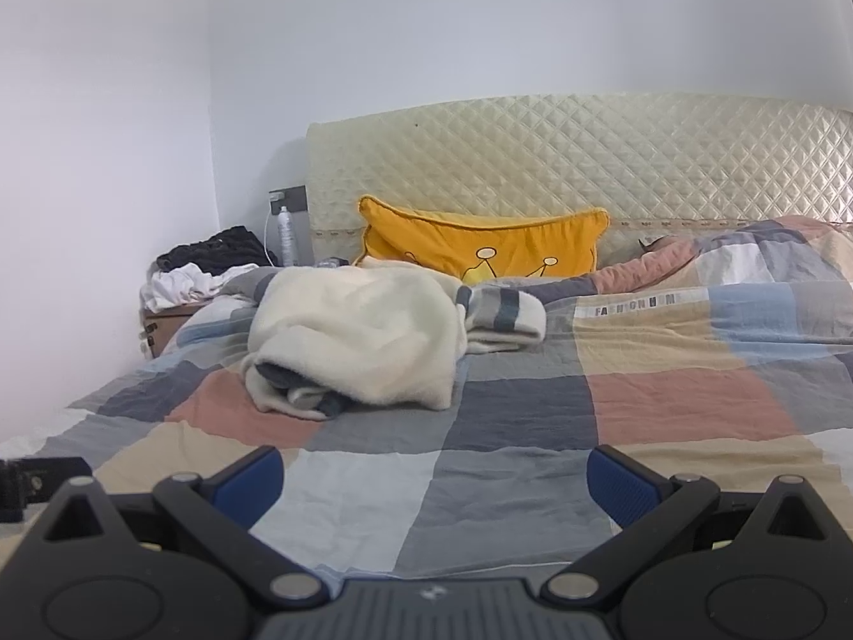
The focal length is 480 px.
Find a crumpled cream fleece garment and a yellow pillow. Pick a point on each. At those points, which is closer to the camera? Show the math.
Crumpled cream fleece garment: at (364, 331), depth ~ 69.2 cm
Yellow pillow: at (480, 244), depth ~ 115.7 cm
Comparison: 69.2 < 115.7
Closer to the camera: crumpled cream fleece garment
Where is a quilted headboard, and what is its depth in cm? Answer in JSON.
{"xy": [620, 158], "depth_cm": 113.2}
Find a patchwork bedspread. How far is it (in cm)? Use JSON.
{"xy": [651, 402], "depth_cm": 53.1}
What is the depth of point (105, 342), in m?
1.196
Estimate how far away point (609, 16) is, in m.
1.114
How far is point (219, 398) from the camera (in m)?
0.655
